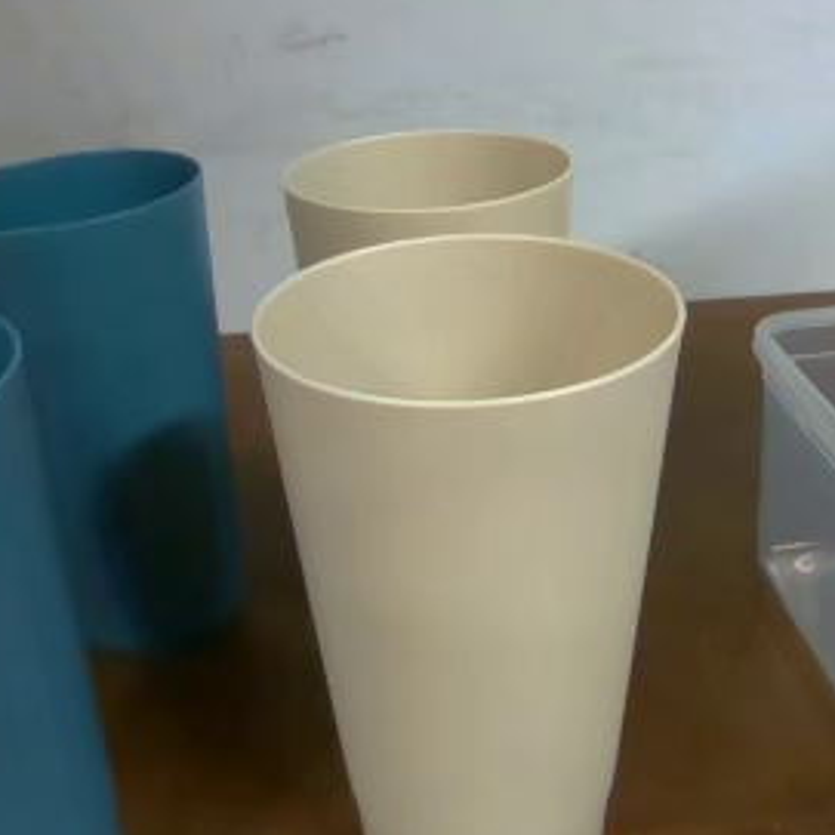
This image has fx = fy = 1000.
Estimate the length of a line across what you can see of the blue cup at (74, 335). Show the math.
Physical size: about 17.8 cm
Edges: (56, 158), (107, 649)
Apparent size = sqrt((107 - 56)^2 + (649 - 158)^2) = 494 px
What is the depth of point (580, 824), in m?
0.256
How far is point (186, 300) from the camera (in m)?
0.317
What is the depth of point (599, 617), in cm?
21.1
